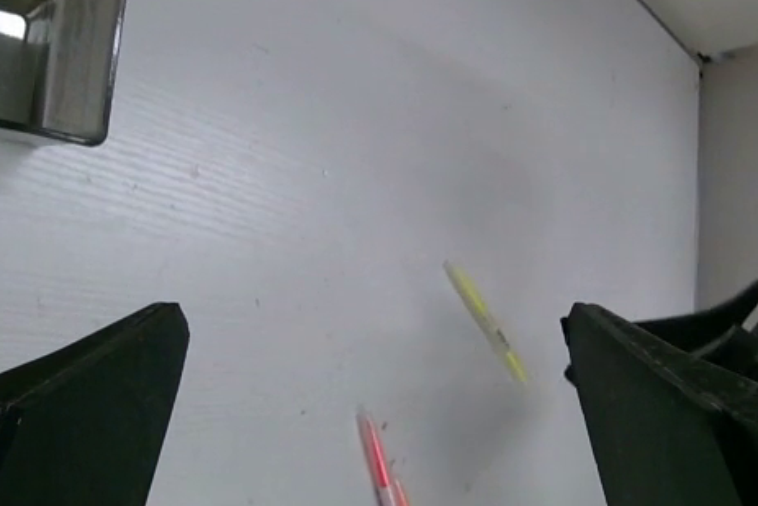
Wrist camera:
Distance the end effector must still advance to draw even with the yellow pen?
Approximately 19.2 cm.
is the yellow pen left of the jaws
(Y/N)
N.
